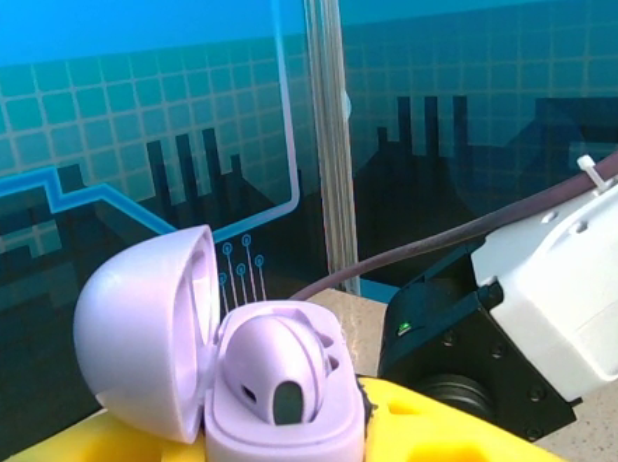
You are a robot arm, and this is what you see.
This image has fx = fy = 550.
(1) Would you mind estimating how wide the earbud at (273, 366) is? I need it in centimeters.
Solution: 1.3 cm
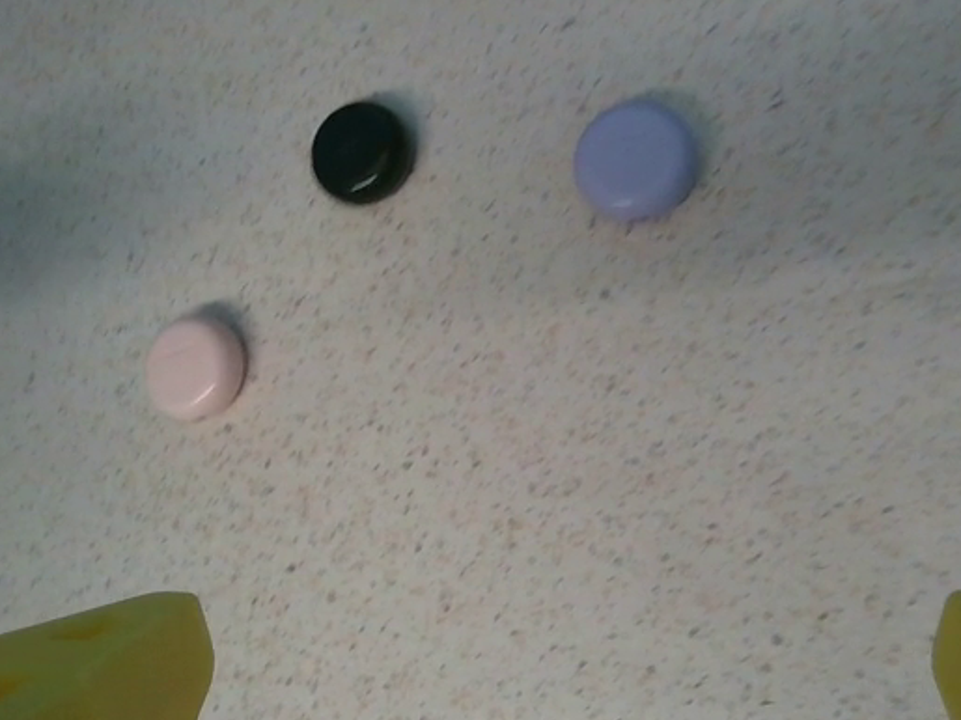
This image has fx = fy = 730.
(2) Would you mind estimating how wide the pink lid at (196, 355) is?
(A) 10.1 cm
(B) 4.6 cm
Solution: B
